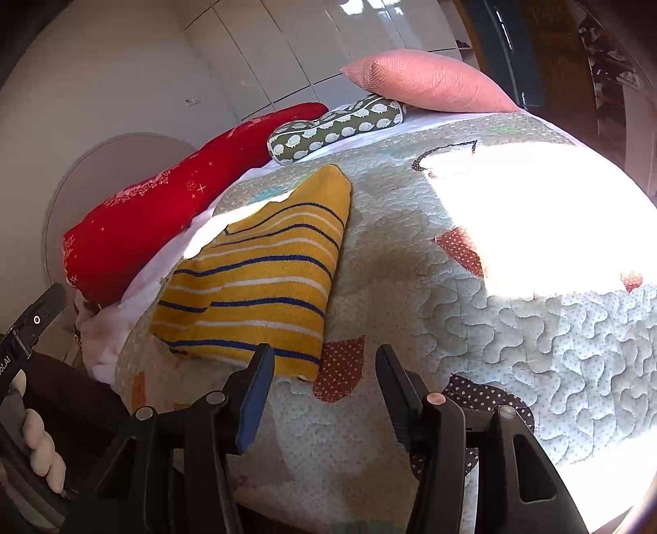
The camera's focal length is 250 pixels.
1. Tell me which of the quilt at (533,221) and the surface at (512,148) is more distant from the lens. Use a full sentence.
Between the quilt at (533,221) and the surface at (512,148), the more distant from the lens is the surface at (512,148).
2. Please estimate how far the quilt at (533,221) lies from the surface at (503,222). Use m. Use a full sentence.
The actual distance between the quilt at (533,221) and the surface at (503,222) is close to 0.036 m.
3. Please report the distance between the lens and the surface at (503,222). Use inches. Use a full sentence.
Seen from the camera, the surface at (503,222) lies at a depth of 8.2 in.
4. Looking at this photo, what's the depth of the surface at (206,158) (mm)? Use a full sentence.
Along the camera's viewing axis, the surface at (206,158) is 689 mm out.
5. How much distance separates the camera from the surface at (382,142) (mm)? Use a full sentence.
The distance from the camera to the surface at (382,142) is 500 mm.
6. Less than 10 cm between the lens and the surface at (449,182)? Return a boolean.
false
